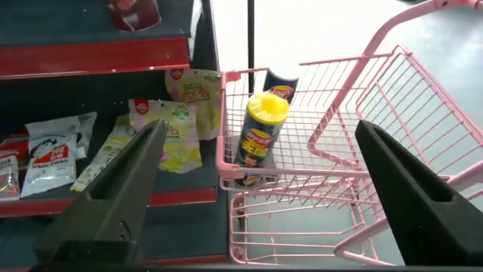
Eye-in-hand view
[request] The plastic-wrapped yellow lid at (267,106): how wide?
[reply] 6.5 cm
[request] I want to know how far the maroon can at (134,13) is from the camera.
[reply] 32.3 cm
